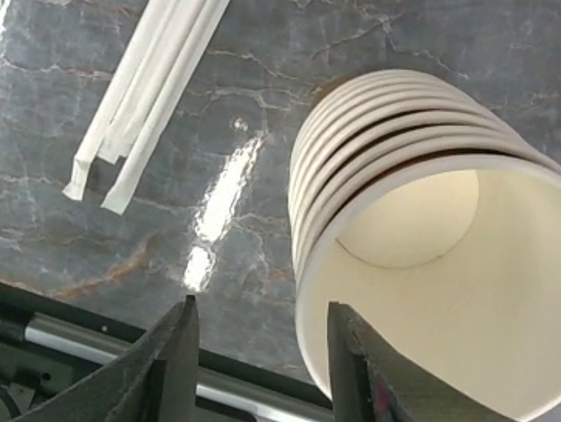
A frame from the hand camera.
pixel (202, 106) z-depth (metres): 0.352
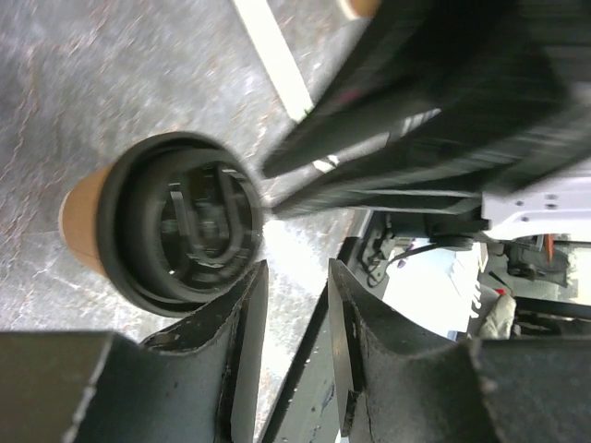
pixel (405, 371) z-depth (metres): 0.045
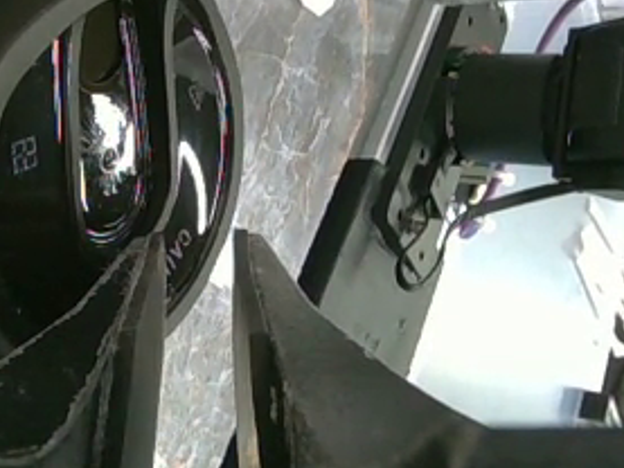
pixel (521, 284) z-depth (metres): 0.695
